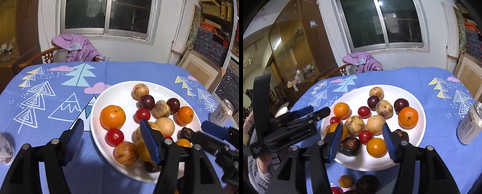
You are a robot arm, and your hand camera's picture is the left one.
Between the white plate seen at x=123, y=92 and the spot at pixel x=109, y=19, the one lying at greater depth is the spot at pixel x=109, y=19.
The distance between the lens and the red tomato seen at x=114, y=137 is 6 inches.
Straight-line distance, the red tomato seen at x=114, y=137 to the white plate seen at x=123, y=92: 5 inches.
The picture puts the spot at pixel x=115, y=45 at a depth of 45 inches.
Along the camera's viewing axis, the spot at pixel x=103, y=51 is 46 inches out.
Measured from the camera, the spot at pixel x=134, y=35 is 46 inches away.
